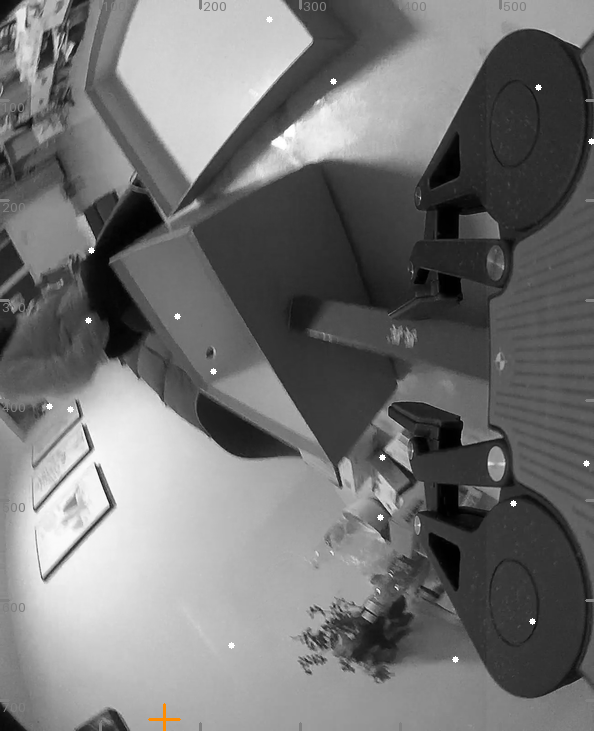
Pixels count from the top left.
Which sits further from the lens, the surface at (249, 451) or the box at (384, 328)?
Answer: the surface at (249, 451)
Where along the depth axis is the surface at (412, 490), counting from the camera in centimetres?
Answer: 43.0 cm
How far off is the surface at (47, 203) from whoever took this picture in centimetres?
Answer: 295.4 cm
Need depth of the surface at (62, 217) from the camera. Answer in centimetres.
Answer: 314.1 cm
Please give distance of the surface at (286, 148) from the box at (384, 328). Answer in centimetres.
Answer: 18.7 cm
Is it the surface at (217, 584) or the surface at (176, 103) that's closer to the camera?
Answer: the surface at (176, 103)
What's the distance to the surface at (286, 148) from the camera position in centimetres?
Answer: 24.1 cm
